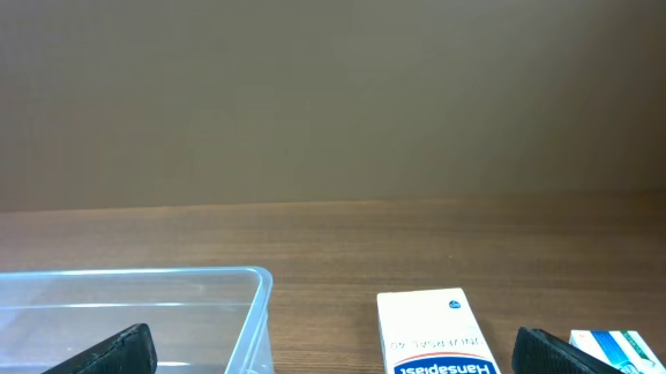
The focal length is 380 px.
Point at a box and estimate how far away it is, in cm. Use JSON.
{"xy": [438, 359], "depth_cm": 27.9}
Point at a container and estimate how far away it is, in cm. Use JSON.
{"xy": [51, 312], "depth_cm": 31.8}
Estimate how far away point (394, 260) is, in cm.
46.8
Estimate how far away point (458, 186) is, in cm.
62.1
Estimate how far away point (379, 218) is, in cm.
57.2
